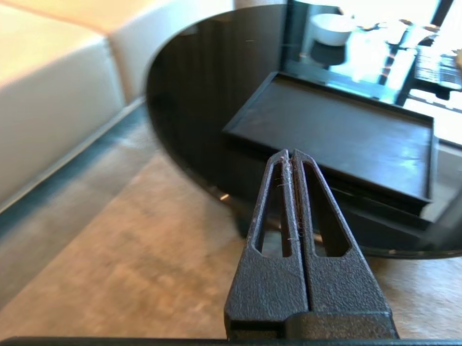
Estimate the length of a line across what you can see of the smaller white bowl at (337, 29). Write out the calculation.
Physical size ≈ 9.8 cm
Edges: (314, 28), (352, 31)
Size in the image = √((352 - 314)² + (31 - 28)²) = 38 px
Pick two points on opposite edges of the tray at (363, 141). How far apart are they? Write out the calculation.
Physical size ≈ 35.5 cm
Edges: (250, 97), (434, 169)
Size in the image = √((434 - 250)² + (169 - 97)²) = 198 px
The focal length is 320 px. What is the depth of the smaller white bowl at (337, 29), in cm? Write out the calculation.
Depth = focal length × physical size / size in the image = 320 × 9.8 / 38 = 82.5 cm
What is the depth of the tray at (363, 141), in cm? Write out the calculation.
Depth = focal length × physical size / size in the image = 320 × 35.5 / 198 = 57.4 cm
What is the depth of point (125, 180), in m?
1.070
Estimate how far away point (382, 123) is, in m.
0.601
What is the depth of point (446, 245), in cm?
44.0
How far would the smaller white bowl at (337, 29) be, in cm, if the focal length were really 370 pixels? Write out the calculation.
Depth = focal length × physical size / size in the image = 370 × 9.8 / 38 = 95.4 cm
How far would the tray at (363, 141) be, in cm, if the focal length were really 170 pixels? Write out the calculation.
Depth = focal length × physical size / size in the image = 170 × 35.5 / 198 = 30.5 cm
